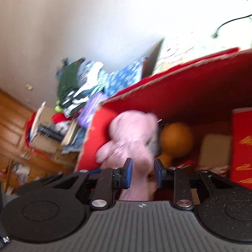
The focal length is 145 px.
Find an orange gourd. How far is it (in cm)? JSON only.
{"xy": [176, 139], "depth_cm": 20.1}
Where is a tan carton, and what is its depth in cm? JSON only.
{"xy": [214, 149], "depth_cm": 17.7}
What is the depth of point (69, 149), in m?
0.665
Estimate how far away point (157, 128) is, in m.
0.236
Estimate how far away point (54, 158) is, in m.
1.034
